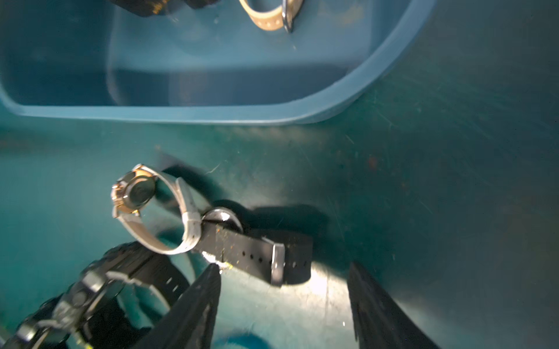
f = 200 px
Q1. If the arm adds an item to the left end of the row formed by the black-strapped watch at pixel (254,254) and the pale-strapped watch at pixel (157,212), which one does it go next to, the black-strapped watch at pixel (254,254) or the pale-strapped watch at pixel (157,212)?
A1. the pale-strapped watch

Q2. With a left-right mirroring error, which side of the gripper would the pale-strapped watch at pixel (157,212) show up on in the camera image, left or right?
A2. right

